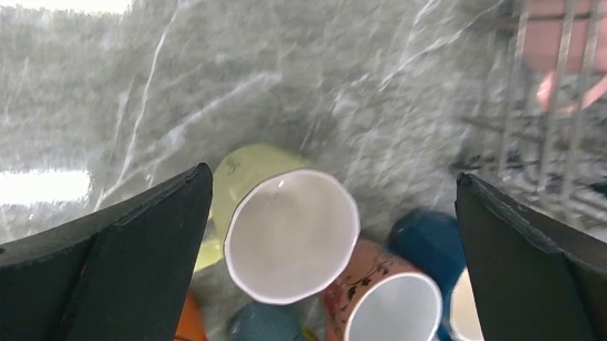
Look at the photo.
A gripper sweeps horizontally across the image from the right edge to the left edge. Which does it pass first, the dark blue cup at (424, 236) or the mug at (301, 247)?
a: the mug b: the dark blue cup
b
Would the dark blue cup have to move leftward in the picture to reach its centre?
a: no b: yes
b
